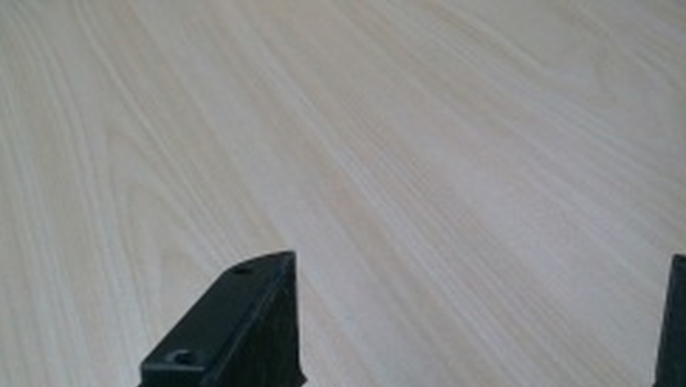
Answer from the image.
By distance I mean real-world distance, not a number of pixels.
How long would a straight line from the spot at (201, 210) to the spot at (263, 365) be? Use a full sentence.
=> The 3D distance between the spot at (201, 210) and the spot at (263, 365) comes to 16.2 cm.
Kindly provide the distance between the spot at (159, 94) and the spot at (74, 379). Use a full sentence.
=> From the spot at (159, 94) to the spot at (74, 379) it is 13.8 cm.
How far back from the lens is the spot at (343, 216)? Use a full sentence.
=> The depth at the spot at (343, 216) is 21.9 cm.
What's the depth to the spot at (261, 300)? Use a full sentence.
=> The camera sees the spot at (261, 300) at a depth of 8.5 cm.
